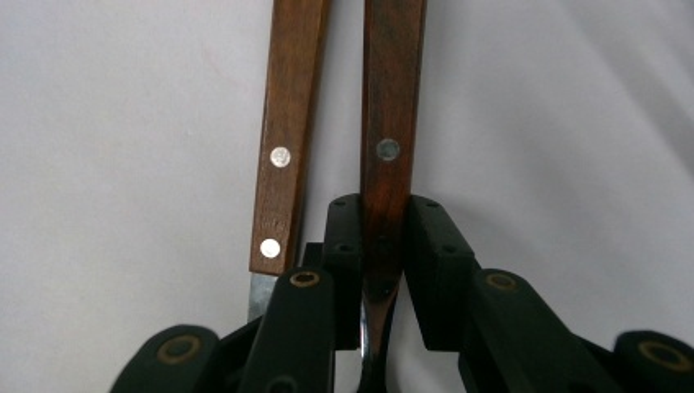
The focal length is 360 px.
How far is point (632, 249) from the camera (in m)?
0.107
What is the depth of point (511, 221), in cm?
10.9
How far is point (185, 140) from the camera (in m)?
0.114
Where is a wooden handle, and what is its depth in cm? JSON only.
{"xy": [292, 41], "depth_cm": 9.8}
